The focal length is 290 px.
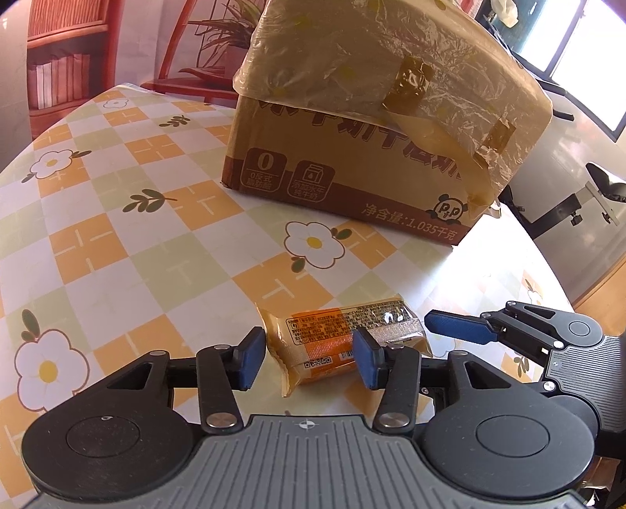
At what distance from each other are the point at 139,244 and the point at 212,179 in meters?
0.104

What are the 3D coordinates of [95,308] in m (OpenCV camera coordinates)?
(-0.127, 0.026, 0.140)

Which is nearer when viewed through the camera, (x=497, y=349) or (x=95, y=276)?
(x=95, y=276)

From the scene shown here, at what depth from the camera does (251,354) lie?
10.8cm

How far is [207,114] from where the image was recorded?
35.2 cm

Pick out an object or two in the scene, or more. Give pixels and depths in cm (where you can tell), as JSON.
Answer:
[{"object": "wrapped snack bar", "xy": [340, 345], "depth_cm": 14.4}, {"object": "flower-patterned tablecloth", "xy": [129, 243], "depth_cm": 18.4}, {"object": "red bookshelf", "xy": [67, 59]}, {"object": "cardboard carton", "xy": [352, 165], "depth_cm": 24.0}]

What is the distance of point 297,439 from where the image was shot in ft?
0.179

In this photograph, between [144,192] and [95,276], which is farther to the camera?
[144,192]

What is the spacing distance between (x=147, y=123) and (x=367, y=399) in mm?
372

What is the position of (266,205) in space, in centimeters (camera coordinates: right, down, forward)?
(-3.8, -5.3, 26.1)

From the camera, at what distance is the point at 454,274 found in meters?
0.292

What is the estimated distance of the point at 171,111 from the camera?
334mm

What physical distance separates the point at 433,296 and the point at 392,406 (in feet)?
0.709

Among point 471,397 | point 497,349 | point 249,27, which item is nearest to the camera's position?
point 471,397

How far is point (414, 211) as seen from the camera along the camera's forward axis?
0.283 meters

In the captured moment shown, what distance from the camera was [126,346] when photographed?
0.135 m

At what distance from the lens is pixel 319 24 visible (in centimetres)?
14.8

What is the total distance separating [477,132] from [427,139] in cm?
7.1
